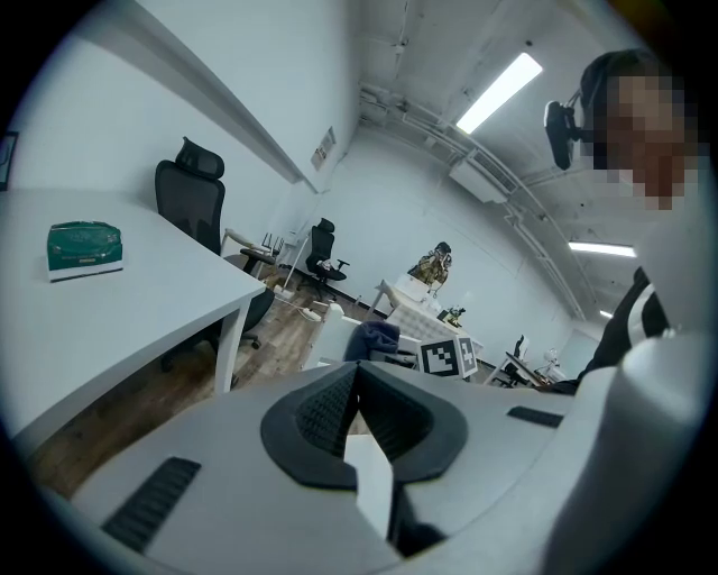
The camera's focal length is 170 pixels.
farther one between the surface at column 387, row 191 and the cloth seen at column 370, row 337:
The surface at column 387, row 191
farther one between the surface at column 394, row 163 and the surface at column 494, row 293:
The surface at column 494, row 293
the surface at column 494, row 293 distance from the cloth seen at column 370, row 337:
382 cm
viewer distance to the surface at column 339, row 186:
262 cm
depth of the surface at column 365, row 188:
262 cm
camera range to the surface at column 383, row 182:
259 cm
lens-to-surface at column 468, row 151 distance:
187 cm
